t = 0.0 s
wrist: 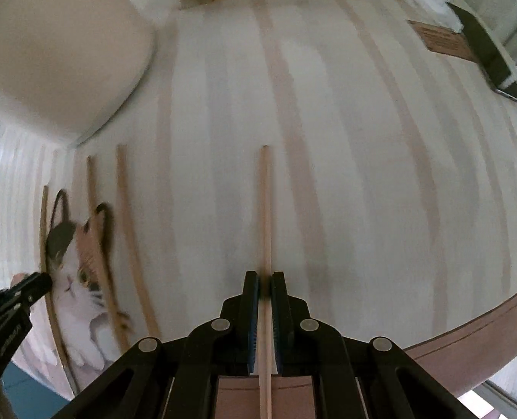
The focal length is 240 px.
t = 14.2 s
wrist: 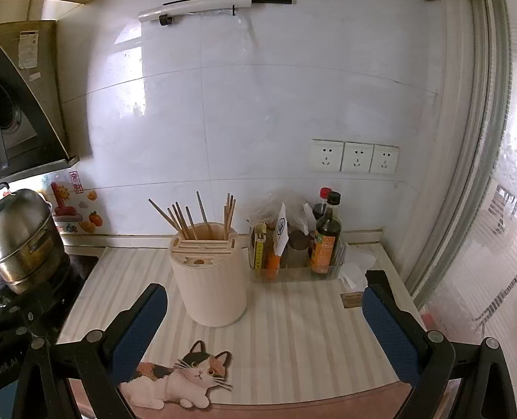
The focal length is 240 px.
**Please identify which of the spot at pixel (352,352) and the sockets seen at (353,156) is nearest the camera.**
the spot at pixel (352,352)

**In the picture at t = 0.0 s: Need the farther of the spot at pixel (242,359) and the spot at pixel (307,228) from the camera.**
the spot at pixel (307,228)

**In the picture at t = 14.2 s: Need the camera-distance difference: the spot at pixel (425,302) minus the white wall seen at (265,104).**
85 mm

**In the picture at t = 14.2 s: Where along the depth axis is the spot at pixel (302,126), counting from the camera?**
549 mm

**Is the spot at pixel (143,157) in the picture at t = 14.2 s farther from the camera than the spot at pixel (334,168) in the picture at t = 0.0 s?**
yes

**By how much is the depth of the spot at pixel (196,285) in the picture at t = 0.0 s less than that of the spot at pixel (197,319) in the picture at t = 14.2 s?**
353 mm

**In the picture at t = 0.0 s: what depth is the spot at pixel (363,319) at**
118 mm

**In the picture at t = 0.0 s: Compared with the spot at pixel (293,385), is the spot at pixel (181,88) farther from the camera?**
yes

